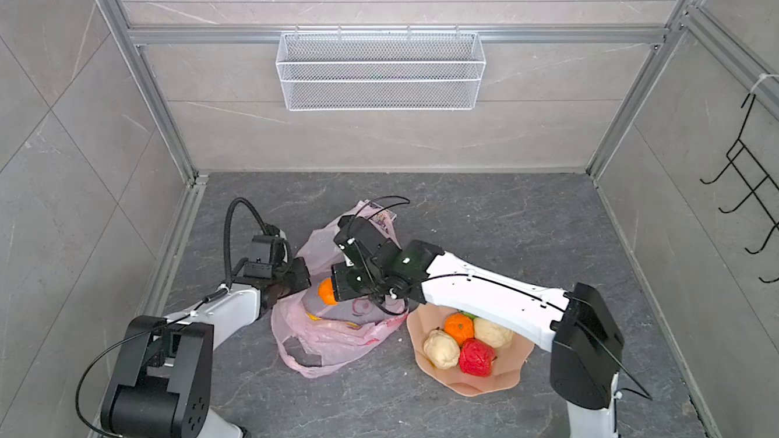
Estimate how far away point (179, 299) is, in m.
0.986
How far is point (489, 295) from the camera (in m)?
0.533
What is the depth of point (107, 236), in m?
0.886
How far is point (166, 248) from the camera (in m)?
1.127
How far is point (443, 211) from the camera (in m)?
1.141
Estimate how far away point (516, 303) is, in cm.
51.4
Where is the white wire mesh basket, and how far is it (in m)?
(339, 60), 0.938 m
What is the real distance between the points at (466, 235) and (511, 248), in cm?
11.5
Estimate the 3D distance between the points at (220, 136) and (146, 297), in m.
0.459
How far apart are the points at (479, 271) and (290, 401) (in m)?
0.502
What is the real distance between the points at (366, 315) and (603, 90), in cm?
80.8
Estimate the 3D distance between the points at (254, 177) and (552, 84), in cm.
83.3
